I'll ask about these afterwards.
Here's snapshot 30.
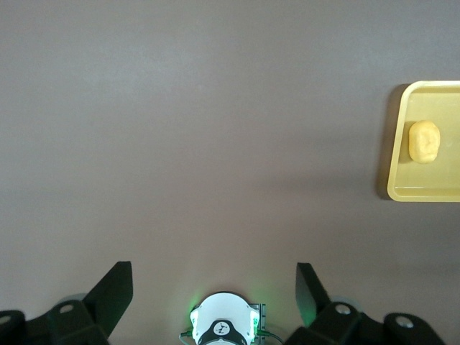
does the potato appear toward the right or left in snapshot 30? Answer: Right
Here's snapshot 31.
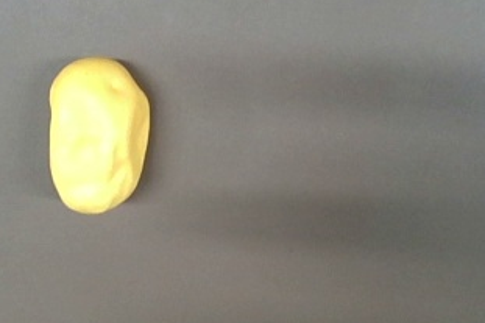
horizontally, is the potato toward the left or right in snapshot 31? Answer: Left
